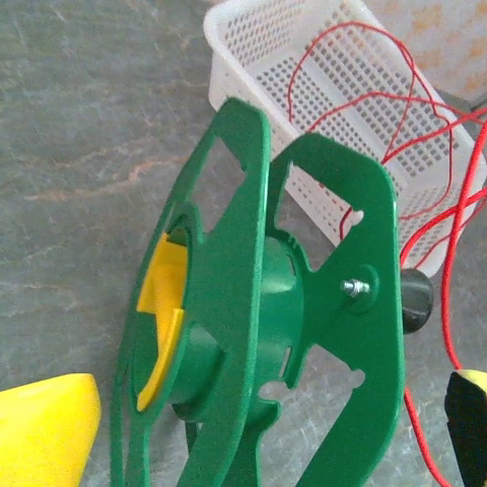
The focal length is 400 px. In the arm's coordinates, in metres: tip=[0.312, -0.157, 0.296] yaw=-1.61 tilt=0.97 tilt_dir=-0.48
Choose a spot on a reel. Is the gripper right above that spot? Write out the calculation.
Reel: pixel (252, 305)
Spot straight below the gripper: (136, 400)
Offset right in the picture ≈ 0.009 m
Offset up in the picture ≈ 0.026 m
Picture right, in the arm's axes = (cos(yaw), sin(yaw)) = (cos(-1.61), sin(-1.61)) = (-0.039, -0.999)
Picture up, in the arm's axes = (-sin(yaw), cos(yaw)) = (0.999, -0.039)
Move = offset right × picture right + offset up × picture up = 0.009 × (-0.039, -0.999) + 0.026 × (0.999, -0.039) = (0.026, -0.010) m
Goal = tip + move = (0.312, -0.157) + (0.026, -0.010) = (0.338, -0.167) m
Distance to move = √(0.026² + (-0.010)²) = 0.028 m
Lined up (within 0.02 m)? 0.028 ≥ 0.02, so no
